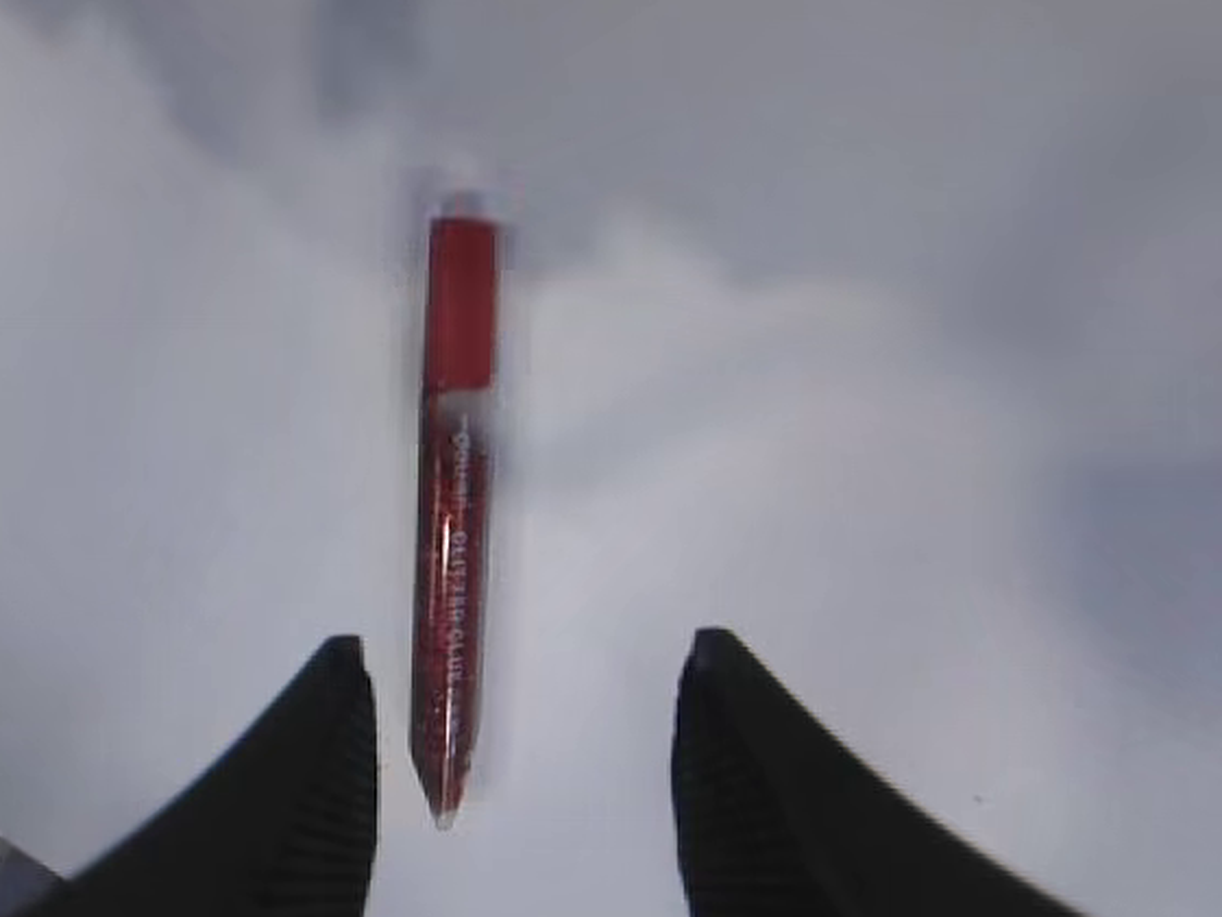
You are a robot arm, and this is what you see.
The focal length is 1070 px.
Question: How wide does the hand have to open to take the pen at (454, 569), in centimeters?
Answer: That'd be about 1.5 centimeters.

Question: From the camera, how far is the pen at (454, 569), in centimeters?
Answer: That's 21.8 centimeters.

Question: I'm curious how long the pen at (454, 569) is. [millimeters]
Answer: It's about 135 millimeters long.

